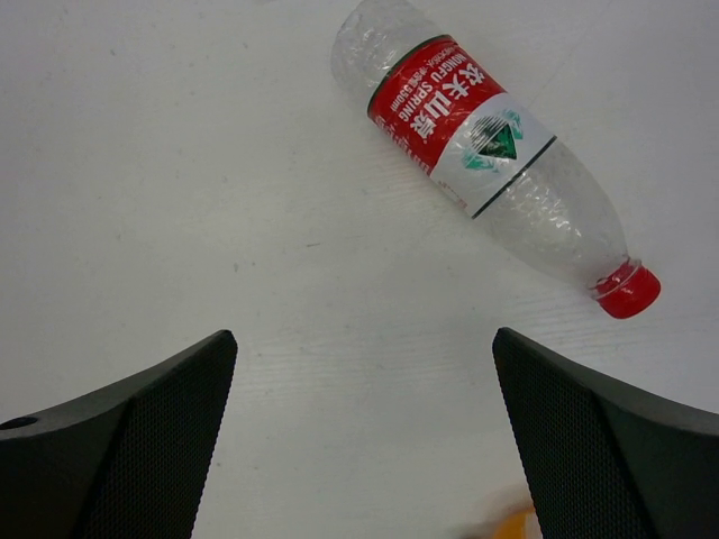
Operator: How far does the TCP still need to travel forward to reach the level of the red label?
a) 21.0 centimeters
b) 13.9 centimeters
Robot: b
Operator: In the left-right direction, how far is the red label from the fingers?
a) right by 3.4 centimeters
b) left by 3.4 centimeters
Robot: a
